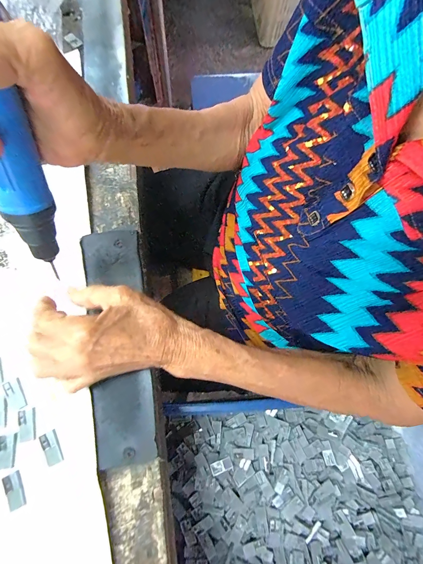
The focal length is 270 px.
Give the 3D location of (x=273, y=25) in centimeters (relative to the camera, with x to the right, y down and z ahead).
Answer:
(26.8, -110.2, 116.7)

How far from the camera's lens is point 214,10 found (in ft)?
4.435

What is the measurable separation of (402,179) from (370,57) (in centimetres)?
6.5

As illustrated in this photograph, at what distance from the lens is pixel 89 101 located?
6.10 inches

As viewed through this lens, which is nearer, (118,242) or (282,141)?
(282,141)

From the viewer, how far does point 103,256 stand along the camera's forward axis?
274 millimetres

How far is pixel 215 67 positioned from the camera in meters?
1.260

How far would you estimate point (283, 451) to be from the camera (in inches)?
14.28

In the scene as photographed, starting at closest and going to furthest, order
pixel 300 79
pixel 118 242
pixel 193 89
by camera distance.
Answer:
pixel 300 79, pixel 118 242, pixel 193 89

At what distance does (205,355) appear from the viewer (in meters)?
0.215

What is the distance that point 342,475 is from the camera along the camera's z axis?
14.44 inches

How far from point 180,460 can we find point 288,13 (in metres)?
1.568

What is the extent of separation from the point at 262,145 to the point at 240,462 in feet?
1.247

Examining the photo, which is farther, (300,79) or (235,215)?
(235,215)

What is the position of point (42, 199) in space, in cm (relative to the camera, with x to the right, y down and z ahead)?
(-10.8, -5.3, 17.4)

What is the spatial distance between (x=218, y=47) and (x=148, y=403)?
1.664m

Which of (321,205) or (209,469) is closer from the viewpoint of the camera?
(321,205)

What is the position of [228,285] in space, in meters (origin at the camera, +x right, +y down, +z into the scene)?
(0.022, 0.004, 0.347)

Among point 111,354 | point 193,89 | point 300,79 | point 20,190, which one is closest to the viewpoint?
point 20,190

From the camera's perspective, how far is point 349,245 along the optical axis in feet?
0.658

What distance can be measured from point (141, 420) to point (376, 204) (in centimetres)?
24.6

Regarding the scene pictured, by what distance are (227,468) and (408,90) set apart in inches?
16.02

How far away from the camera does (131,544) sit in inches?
8.67
